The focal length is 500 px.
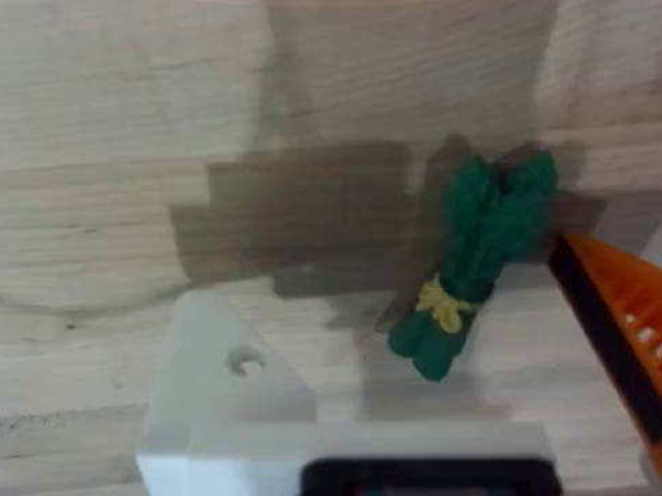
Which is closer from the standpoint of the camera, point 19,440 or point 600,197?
point 600,197

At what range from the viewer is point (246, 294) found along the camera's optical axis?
0.188m

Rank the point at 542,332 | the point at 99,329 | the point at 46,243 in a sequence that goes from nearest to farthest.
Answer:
the point at 46,243 → the point at 99,329 → the point at 542,332

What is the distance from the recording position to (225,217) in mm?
166

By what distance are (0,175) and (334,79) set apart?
10.4cm

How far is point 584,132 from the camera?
0.160 meters

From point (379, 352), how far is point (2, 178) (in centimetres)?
15.3

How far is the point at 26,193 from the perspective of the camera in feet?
0.508

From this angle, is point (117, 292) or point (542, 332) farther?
point (542, 332)

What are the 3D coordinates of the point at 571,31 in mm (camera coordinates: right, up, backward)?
(66, 59, -140)

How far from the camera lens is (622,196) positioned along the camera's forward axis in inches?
7.01

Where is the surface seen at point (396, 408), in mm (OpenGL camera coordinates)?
(32, -78, -244)

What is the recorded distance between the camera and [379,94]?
14.5 cm

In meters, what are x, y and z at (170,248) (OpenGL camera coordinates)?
(-0.057, 0.000, -0.176)

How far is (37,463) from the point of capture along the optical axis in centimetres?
24.7

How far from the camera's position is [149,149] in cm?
14.9

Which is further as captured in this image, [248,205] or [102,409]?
[102,409]

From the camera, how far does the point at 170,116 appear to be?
0.142m

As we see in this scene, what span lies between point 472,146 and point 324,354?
0.361ft

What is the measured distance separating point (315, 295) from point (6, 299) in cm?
11.5

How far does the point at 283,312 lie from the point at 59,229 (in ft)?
0.281

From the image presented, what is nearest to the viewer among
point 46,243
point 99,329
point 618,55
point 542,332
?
point 618,55

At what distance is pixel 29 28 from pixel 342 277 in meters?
0.122
